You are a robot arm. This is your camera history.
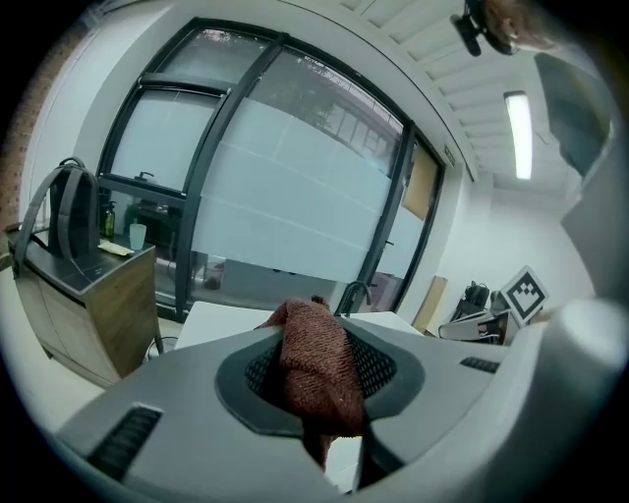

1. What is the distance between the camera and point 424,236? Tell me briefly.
The picture puts point 424,236 at a depth of 179 centimetres.
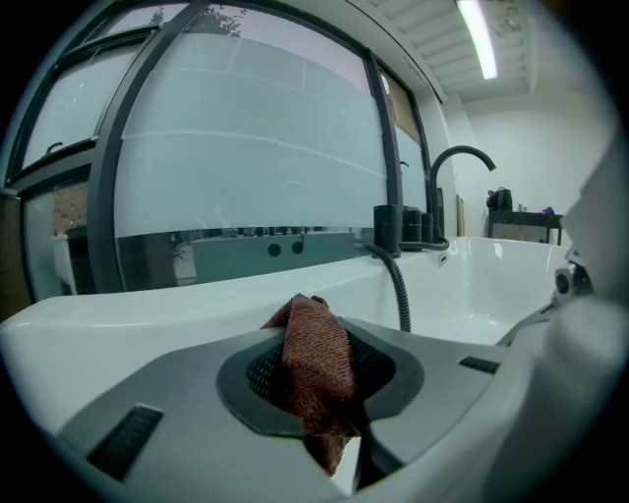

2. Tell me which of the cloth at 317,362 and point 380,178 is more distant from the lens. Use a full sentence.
Out of the cloth at 317,362 and point 380,178, the one further from the camera is point 380,178.
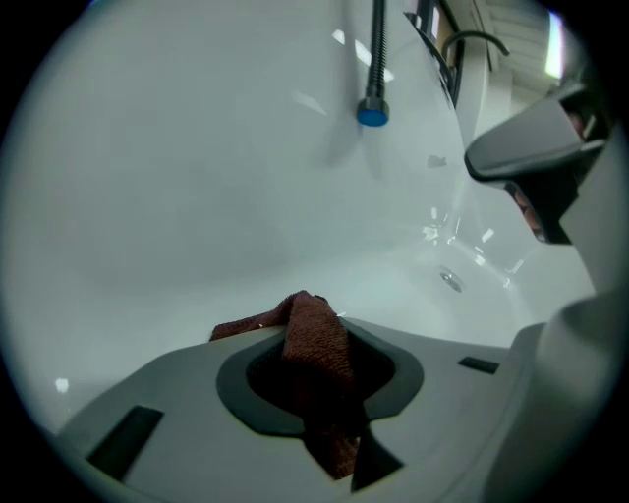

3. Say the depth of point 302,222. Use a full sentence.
From the viewpoint of this photo, point 302,222 is 11 centimetres away.
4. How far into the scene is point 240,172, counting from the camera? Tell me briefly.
Point 240,172 appears at a camera distance of 7 centimetres.
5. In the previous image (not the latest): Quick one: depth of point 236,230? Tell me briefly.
The camera sees point 236,230 at a depth of 53 centimetres.
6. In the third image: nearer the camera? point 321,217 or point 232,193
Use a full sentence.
Looking at point 321,217 and point 232,193, what sits nearer the lens is point 232,193.
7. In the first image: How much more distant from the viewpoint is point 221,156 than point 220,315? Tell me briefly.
Depth-wise, point 221,156 exceeds point 220,315 by 23 centimetres.
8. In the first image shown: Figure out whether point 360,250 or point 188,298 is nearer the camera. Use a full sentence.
Of point 188,298 and point 360,250, the one in front from the camera's view is point 188,298.
